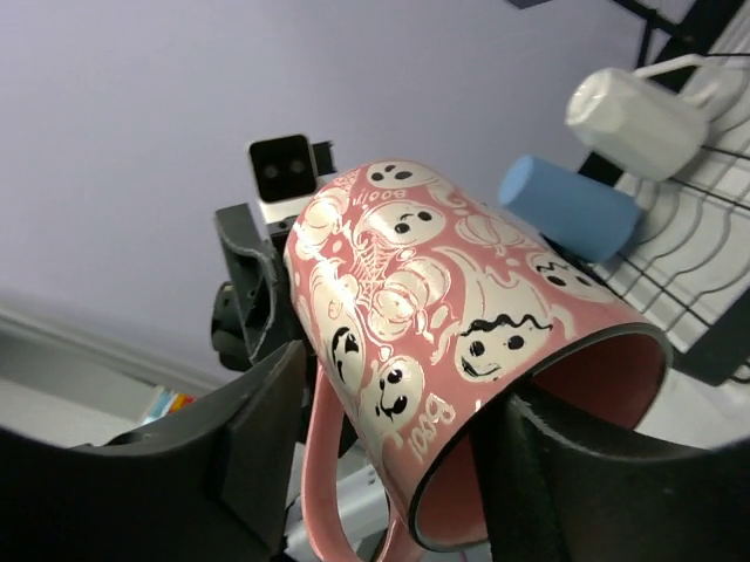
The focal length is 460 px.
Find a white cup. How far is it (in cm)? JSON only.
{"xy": [647, 129], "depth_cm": 43.2}
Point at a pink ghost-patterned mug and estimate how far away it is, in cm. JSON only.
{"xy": [430, 303], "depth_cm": 12.1}
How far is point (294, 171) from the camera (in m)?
0.307
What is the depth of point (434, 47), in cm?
54.2
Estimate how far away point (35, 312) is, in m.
0.697
